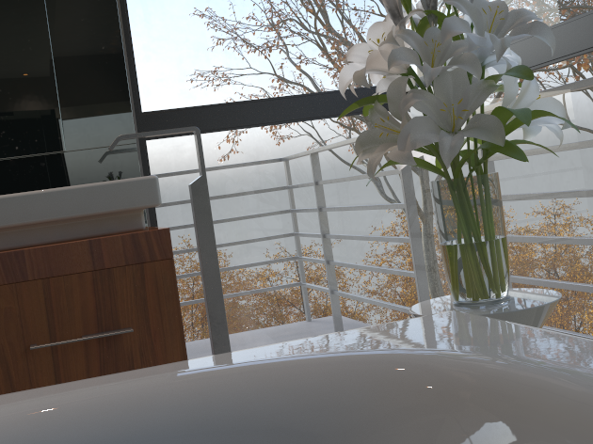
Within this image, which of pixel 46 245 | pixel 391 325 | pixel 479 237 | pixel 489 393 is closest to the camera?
pixel 489 393

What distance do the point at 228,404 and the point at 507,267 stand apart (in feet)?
2.41

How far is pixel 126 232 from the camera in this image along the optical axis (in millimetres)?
2328

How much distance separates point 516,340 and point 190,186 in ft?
4.58

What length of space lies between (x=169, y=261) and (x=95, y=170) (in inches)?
22.2

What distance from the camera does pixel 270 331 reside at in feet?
28.4

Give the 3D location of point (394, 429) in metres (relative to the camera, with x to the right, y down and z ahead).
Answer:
(0.13, 0.28, 1.17)

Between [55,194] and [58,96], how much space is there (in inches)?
20.4

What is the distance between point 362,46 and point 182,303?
692 cm

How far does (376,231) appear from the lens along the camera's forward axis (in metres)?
5.54

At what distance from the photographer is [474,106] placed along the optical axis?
1610 millimetres

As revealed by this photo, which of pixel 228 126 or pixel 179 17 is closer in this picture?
pixel 228 126

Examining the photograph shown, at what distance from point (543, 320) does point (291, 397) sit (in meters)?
0.66

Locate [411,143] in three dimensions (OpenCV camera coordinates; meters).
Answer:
(0.22, -0.15, 1.59)

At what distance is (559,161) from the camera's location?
4210mm

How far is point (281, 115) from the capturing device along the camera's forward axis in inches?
112

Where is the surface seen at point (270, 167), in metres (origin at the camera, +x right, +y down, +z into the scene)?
(-0.17, -0.35, 5.35)

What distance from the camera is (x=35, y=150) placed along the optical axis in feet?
8.42

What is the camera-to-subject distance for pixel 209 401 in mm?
1252

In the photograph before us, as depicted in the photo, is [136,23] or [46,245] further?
[136,23]

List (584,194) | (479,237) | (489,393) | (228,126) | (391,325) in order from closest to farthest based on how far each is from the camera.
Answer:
(489,393) < (391,325) < (479,237) < (228,126) < (584,194)

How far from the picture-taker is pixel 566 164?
4.18 meters

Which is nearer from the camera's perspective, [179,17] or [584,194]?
[179,17]
